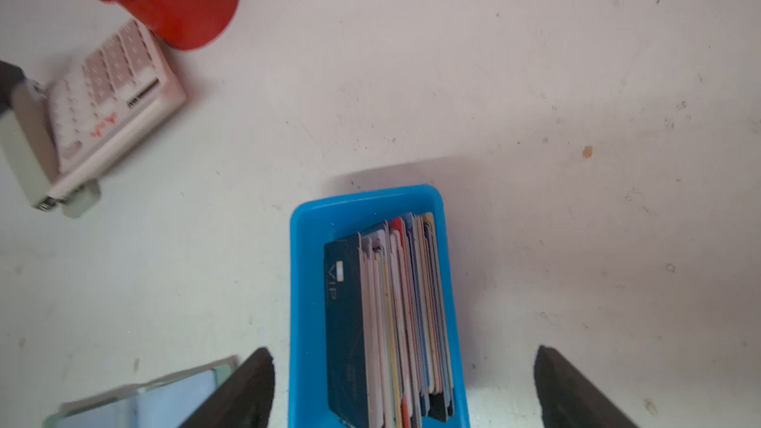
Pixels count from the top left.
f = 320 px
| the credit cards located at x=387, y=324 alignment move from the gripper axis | 0.5 centimetres to the left, then 4.8 centimetres down. |
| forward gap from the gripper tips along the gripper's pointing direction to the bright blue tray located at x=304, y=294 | 7.8 centimetres. |
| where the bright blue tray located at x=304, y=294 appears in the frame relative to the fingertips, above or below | Above. |
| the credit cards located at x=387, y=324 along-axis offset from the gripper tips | 5.6 centimetres. |
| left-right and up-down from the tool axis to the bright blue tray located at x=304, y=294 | 5.5 centimetres to the left, then 5.0 centimetres down. |
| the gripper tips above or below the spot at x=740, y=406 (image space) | Above. |
